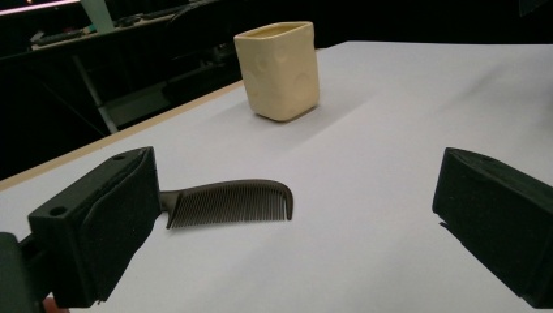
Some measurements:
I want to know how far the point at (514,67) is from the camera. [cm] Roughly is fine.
About 42 cm.
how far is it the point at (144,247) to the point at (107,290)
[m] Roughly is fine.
The distance is about 0.18 m.
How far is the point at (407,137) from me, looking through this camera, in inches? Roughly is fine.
Its depth is about 12 in.
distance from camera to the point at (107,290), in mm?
Close to 68 mm.
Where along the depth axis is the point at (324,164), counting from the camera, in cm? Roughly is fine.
That's 28 cm.
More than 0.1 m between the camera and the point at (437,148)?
Yep.
